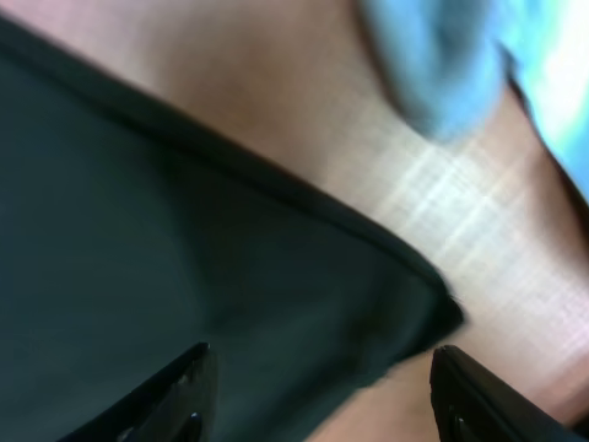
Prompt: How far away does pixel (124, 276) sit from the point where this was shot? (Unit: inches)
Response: Estimated at 5.7 inches.

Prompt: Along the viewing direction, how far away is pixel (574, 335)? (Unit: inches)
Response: It's 6.9 inches away.

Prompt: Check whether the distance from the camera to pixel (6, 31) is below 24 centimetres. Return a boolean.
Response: True

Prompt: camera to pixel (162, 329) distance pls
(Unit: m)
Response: About 0.156 metres.

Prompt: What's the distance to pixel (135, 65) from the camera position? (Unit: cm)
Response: 11.2 centimetres, roughly.

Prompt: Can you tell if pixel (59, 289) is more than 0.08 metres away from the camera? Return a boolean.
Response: True

